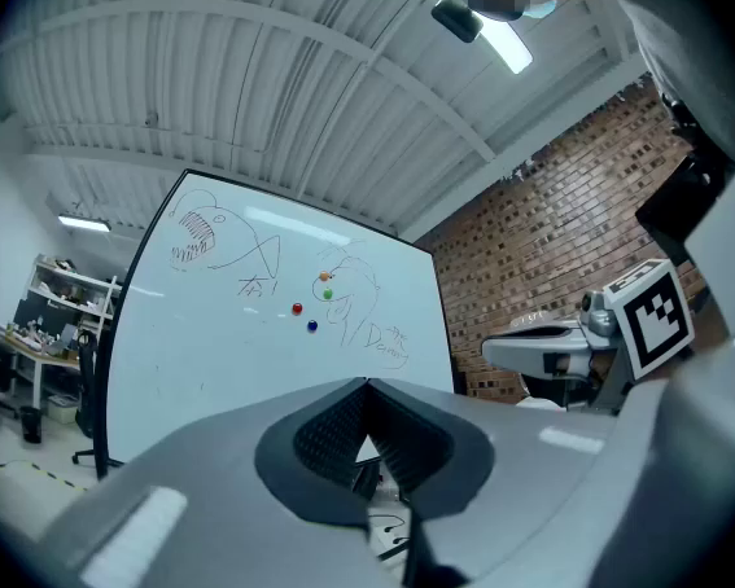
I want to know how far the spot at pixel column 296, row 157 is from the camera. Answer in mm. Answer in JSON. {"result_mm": 1515}
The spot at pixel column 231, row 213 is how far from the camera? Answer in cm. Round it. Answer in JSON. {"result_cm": 53}
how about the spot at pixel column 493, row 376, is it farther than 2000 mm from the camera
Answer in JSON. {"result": false}
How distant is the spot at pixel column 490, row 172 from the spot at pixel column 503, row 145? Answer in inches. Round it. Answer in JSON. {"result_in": 12}
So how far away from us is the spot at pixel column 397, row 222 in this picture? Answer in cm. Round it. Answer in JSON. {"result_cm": 243}
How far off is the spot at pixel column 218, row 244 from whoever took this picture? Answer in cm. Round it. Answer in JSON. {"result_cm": 48}
